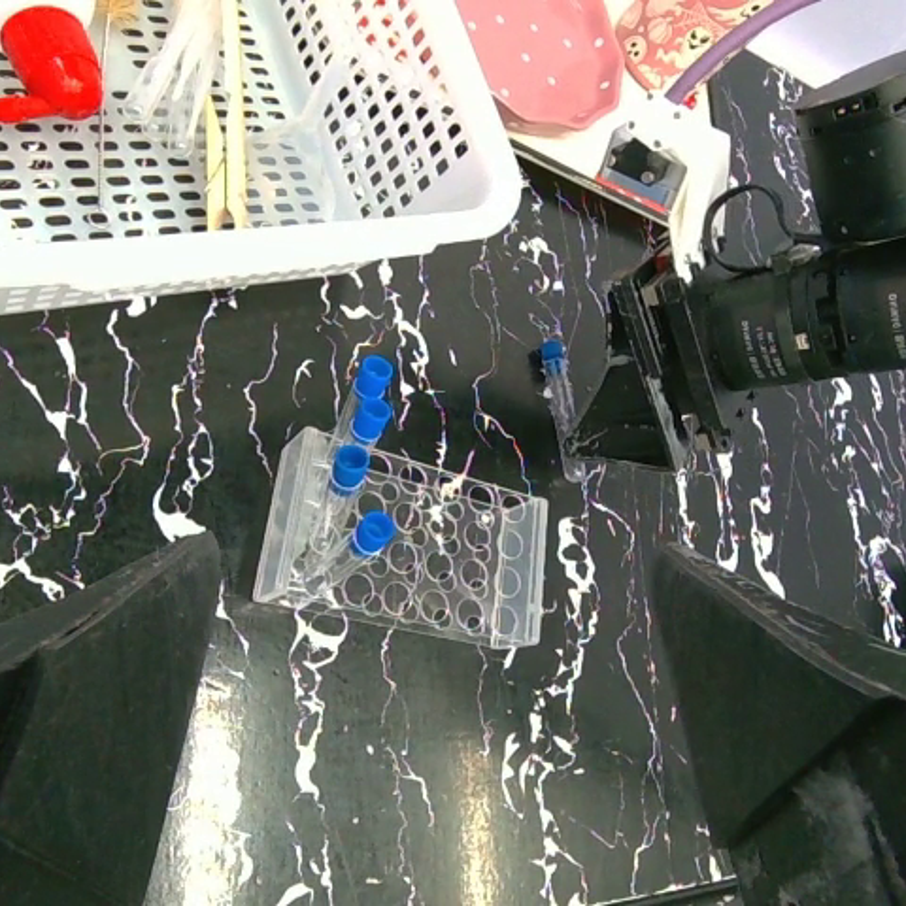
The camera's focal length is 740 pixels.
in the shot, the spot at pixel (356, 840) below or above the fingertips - Below.
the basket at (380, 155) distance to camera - 38.2 centimetres.
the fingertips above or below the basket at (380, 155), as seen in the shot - Below.
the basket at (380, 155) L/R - Left.
